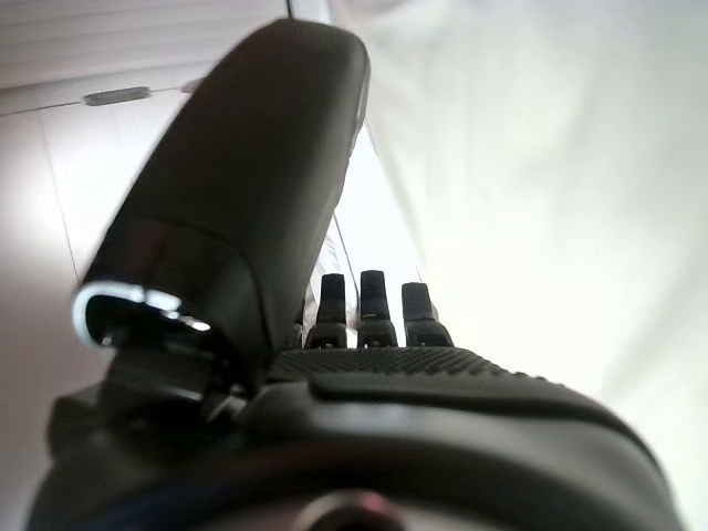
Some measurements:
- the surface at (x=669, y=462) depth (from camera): 30.0 cm
